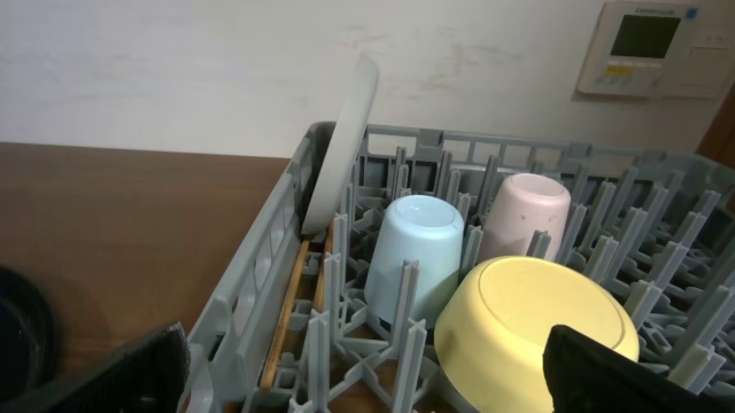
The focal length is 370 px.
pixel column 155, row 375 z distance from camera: 0.081 metres.
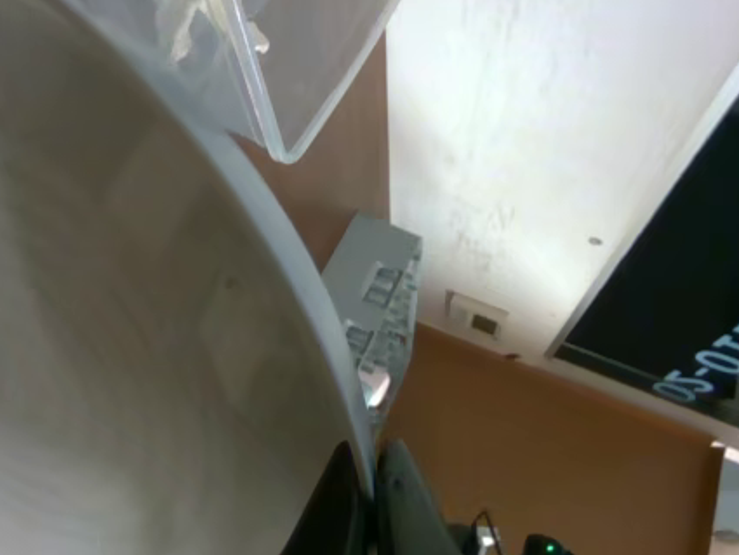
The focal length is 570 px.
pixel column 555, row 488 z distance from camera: 1.241 metres.
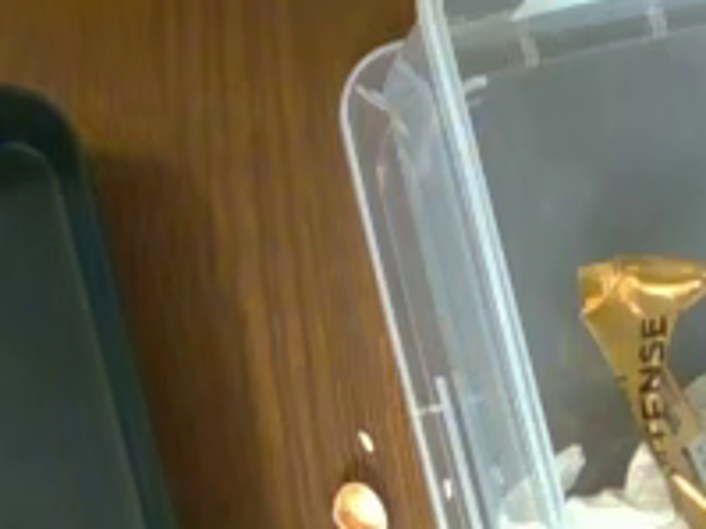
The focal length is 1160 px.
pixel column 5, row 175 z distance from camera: 0.358 metres.
